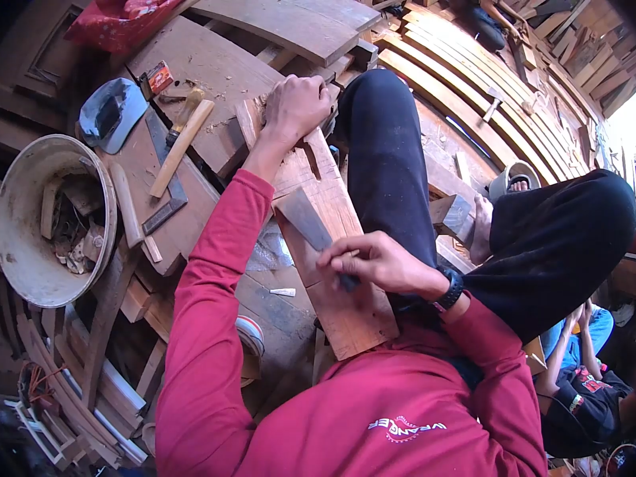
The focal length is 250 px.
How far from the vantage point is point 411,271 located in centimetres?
28.2

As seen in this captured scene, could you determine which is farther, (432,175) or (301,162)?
(432,175)

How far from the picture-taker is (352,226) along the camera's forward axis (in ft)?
1.235

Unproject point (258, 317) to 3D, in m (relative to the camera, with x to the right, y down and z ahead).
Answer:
(-0.279, 0.371, 1.085)

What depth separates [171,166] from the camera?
0.370 m

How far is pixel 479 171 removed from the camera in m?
1.036

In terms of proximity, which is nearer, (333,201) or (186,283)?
(186,283)

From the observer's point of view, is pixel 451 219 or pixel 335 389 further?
pixel 451 219

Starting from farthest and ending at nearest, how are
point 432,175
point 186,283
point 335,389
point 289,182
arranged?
point 432,175, point 289,182, point 186,283, point 335,389

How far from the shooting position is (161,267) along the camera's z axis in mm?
391

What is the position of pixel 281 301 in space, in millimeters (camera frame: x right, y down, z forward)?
(-163, 283, 1068)

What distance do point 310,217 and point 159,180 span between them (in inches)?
11.16

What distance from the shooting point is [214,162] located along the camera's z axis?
0.384m

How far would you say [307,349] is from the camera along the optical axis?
1067 mm

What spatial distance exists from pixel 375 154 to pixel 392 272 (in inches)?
7.12

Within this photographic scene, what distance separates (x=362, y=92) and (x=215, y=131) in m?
0.262

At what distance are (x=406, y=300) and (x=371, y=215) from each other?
0.494 feet

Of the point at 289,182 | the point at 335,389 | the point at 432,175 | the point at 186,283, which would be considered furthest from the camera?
the point at 432,175

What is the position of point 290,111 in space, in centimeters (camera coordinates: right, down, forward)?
(-3.9, -18.2, 31.6)

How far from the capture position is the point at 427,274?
11.31 inches

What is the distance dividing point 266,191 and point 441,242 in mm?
884

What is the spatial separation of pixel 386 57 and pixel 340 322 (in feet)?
4.025

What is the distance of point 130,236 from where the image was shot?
14.45 inches
